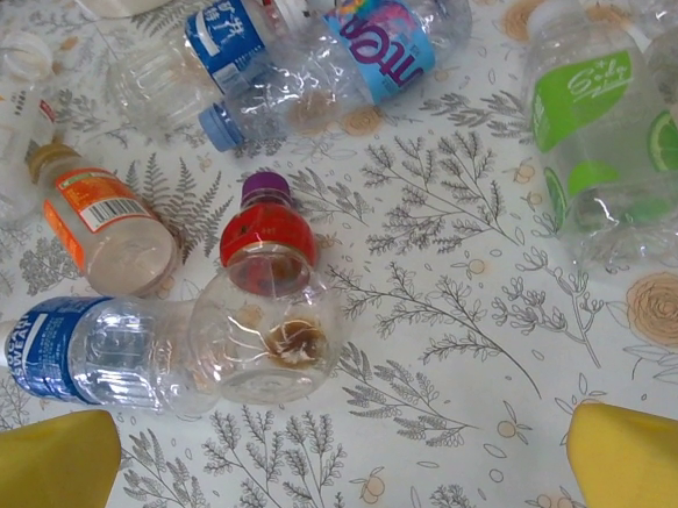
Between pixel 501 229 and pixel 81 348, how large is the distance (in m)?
0.247

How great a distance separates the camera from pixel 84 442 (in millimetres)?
82

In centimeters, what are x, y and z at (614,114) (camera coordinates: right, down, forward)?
(13.1, -6.6, 21.4)

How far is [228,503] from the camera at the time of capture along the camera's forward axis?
0.251 metres

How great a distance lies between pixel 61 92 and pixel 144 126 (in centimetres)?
16.7

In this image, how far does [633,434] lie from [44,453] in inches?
3.81

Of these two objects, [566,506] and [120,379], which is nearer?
[566,506]

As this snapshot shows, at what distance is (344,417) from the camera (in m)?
0.252

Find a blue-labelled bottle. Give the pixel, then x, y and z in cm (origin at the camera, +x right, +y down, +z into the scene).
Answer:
(91, 351), at (-13.4, 5.3, 24.3)

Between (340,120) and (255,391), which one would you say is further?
(340,120)

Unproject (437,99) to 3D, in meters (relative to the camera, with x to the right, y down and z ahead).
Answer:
(0.069, -0.108, 0.319)

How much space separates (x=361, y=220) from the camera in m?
0.298

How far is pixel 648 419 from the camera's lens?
81 mm

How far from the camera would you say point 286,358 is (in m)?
0.210

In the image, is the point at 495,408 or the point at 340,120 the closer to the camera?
the point at 495,408

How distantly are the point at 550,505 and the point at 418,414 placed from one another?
0.073 metres

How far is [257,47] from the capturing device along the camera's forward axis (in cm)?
32.8

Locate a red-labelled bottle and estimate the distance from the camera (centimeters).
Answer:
(268, 316), 21.9 centimeters

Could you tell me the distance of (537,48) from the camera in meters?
0.260
